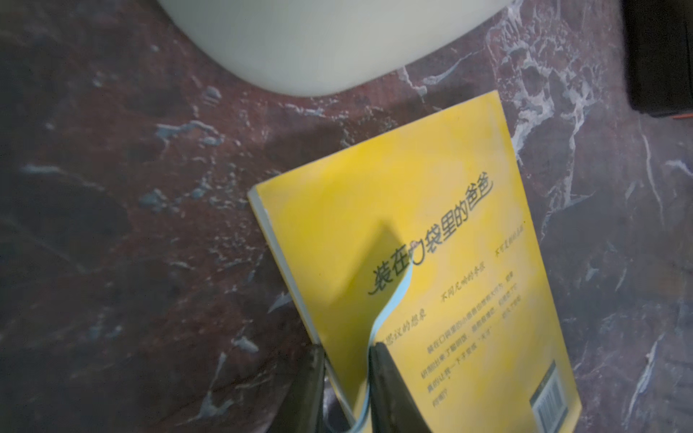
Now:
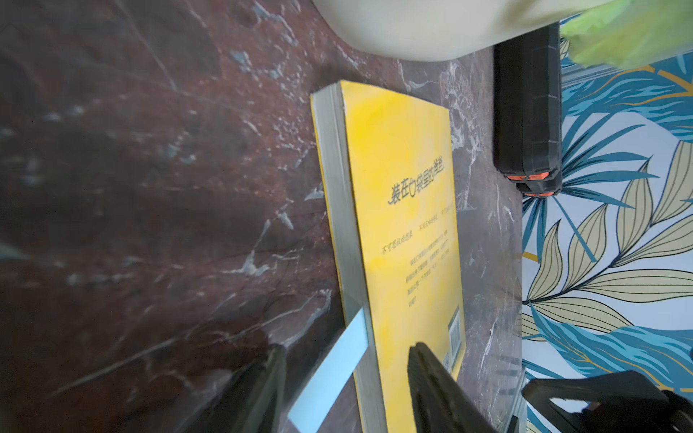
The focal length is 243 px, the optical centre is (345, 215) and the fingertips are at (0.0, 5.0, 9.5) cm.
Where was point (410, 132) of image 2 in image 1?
[406, 178]
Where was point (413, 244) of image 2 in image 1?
[429, 325]
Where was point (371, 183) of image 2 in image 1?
[335, 283]
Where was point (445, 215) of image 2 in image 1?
[505, 253]
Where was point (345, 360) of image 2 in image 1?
out of view
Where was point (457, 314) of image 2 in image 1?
[553, 373]
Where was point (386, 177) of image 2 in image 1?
[364, 261]
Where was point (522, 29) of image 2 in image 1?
out of view
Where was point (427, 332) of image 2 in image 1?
[480, 426]
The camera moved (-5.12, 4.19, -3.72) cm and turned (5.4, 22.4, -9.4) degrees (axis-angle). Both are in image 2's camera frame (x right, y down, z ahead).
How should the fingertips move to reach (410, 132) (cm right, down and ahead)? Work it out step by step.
Match in image 1: (406, 178)
Lens distortion: small
Corrected for the turn = (406, 178) rotated by (-5.4, -22.4, 9.4) degrees = (313, 204)
Shift in x = 313 - 410 = -97 px
Pixels from centre = 313 - 345 = -32 px
Depth = (focal length · move right - pixels from centre · move ahead) / shift = (243 · (-5.12) - (-32) · (-3.72)) / (-97) = (-1244.16 - 119.04) / (-97) = -1363.2 / (-97) = 14.1 cm
Right of the camera ≈ 3.7 cm
Down from the camera ≈ -4.5 cm
From the fingertips = (right, down, depth) - fingertips = (3.7, -4.5, 14.1) - (0.0, 5.0, 9.5) = (3.7, -9.5, 4.6) cm
If I closed now, would that point be between the fingertips? no
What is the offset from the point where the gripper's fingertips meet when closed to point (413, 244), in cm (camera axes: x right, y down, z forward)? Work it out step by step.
Match in image 1: (429, 325)
Lens distortion: small
Corrected for the turn = (429, 325) rotated by (-5.4, -22.4, 9.4) degrees = (312, 353)
Shift in y = 353 - 244 = 109 px
Pixels from centre = 353 - 215 = 138 px
Depth = (focal length · move down - pixels from centre · move ahead) / shift = (243 · 4.19 - 138 · (-3.72)) / 109 = (1018.17 - (-513.36)) / 109 = 1531.53 / 109 = 14.1 cm
Right of the camera = (x - centre x) · depth / focal length = (413 - 345) · 14.1 / 243 = 3.9 cm
Down from the camera = (y - centre y) · depth / focal length = (244 - 215) · 14.1 / 243 = 1.7 cm
From the fingertips = (right, down, depth) - fingertips = (3.9, 1.7, 14.1) - (0.0, 5.0, 9.5) = (3.9, -3.3, 4.6) cm
If I closed now, would that point be between the fingertips? no
